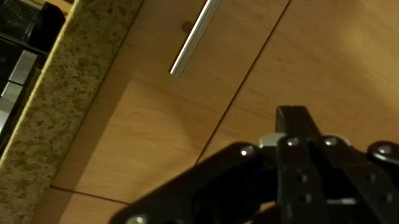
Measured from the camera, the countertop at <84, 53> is 253 millimetres away.
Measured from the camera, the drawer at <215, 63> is 315 millimetres away.
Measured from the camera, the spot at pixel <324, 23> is 330 millimetres away.
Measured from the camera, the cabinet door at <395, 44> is 370 millimetres away.
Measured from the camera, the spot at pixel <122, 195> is 351 millimetres away.
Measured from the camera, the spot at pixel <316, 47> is 341 millimetres away.
